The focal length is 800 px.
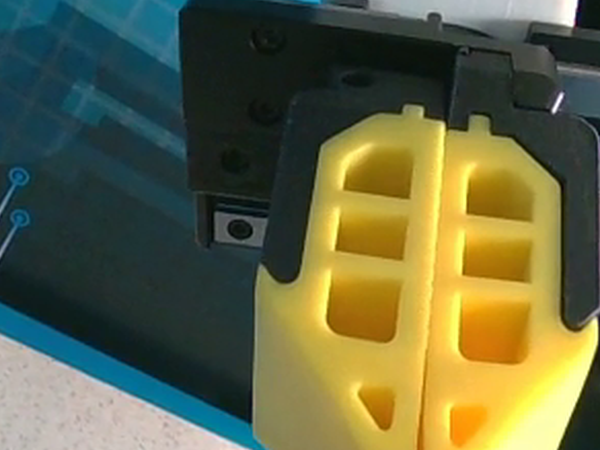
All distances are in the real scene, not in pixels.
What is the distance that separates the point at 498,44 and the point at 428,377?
69mm

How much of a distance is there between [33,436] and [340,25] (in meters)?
0.641

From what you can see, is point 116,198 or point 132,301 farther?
point 132,301

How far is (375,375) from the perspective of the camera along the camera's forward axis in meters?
0.107

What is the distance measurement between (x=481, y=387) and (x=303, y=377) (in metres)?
0.024

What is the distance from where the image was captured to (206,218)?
0.187m

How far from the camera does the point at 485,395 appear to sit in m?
0.105

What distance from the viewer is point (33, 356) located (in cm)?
77.3

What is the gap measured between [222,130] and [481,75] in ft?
0.179

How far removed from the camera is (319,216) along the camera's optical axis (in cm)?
12.0

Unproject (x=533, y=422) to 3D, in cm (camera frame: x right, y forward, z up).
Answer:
(3.2, 10.6, -2.7)

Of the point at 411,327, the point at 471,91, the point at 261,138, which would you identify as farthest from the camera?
the point at 261,138

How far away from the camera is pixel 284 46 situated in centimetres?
15.0

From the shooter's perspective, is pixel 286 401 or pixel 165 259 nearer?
pixel 286 401

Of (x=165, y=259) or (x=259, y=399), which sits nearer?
(x=259, y=399)

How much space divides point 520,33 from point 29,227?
684 mm

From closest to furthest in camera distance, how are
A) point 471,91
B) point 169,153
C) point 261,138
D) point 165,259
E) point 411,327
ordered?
1. point 411,327
2. point 471,91
3. point 261,138
4. point 169,153
5. point 165,259

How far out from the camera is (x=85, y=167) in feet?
2.440

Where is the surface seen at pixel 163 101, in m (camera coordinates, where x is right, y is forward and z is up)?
(-0.117, 0.710, 0.107)

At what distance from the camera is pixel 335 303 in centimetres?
11.6

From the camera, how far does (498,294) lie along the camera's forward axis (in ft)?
0.373

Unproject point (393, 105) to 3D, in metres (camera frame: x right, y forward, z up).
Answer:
(0.016, 0.133, 0.020)
